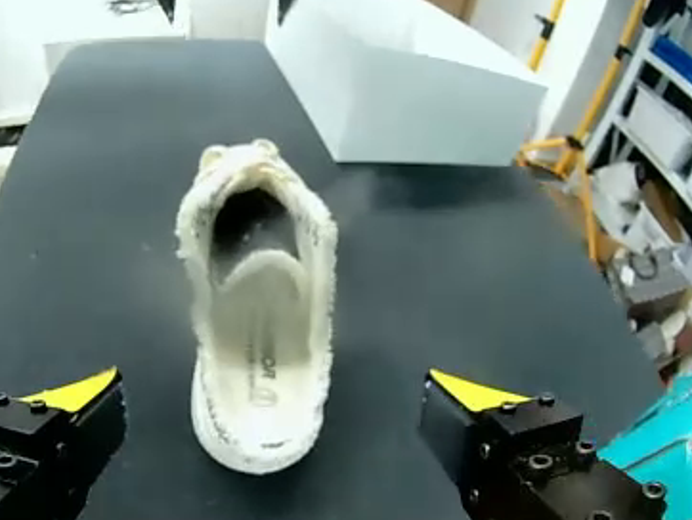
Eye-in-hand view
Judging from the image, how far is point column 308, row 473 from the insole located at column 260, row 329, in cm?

roughly 9.6cm

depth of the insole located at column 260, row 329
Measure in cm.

roughly 24.2cm

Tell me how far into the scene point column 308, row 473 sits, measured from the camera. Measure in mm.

roughly 223mm

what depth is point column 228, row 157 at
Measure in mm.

roughly 275mm

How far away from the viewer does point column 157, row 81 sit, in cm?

roughly 48.0cm

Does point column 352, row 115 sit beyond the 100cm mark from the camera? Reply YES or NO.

NO

